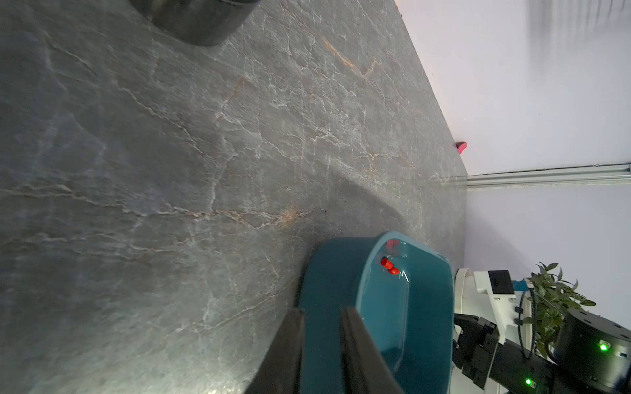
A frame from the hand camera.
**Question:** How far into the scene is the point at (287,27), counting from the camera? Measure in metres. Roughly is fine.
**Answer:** 0.19 metres

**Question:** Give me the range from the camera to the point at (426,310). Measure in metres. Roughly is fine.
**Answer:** 0.31 metres

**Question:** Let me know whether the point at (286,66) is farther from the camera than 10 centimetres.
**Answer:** yes

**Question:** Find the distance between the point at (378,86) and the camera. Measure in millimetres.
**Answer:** 300 millimetres

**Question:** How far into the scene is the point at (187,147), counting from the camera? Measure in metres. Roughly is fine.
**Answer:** 0.13 metres

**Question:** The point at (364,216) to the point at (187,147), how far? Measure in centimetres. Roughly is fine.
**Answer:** 20 centimetres

